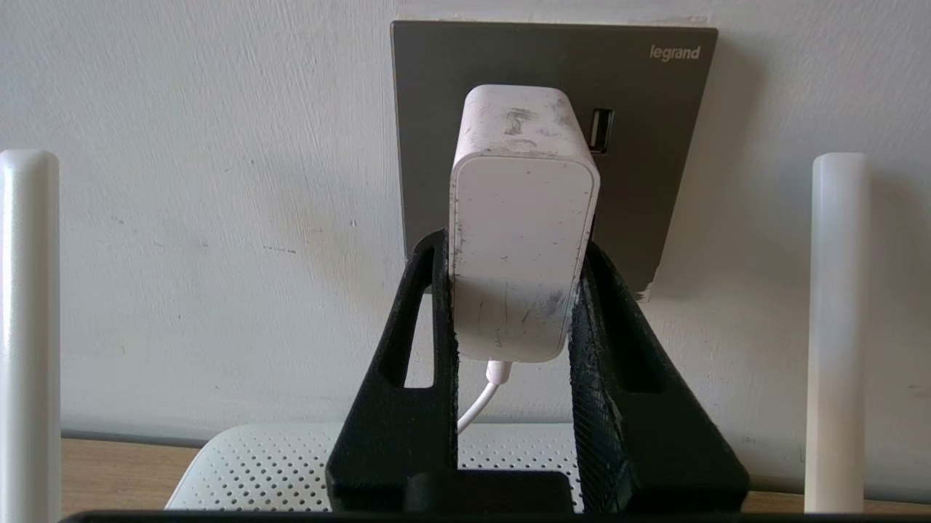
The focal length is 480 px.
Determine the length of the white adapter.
0.07 m
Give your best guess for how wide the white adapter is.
0.03 m
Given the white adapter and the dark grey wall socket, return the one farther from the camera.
The dark grey wall socket
